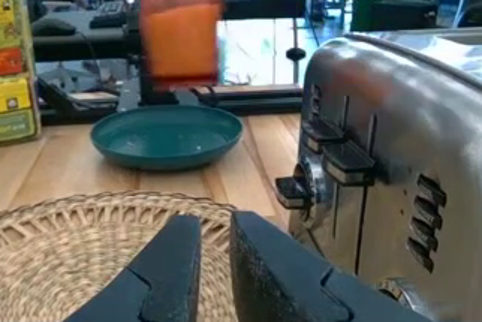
Is the chrome toaster leftward or rightward of the gripper? right
How far must I push the gripper forward so the fingertips line up with the chrome toaster in m? No need to be exact. 0.07 metres or so.
